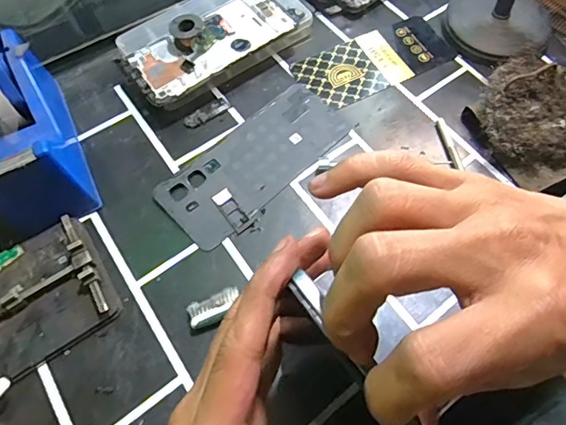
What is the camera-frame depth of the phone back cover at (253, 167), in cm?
41.4
